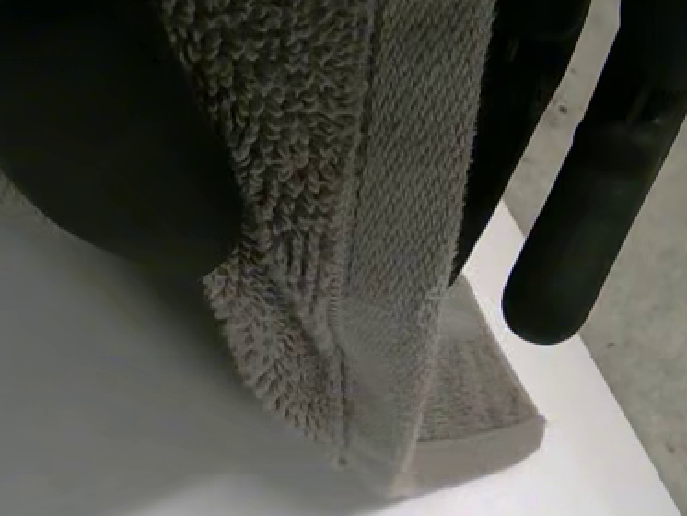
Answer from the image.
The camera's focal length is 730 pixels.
Is the point at (409, 504) less than 0.18 m away from where the picture was taken?
Answer:
no
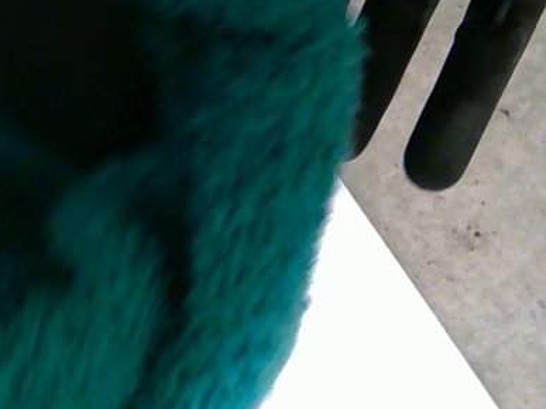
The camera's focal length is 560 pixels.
Is the point at (443, 363) less than 1 m away from where the picture was taken?
Answer:
yes
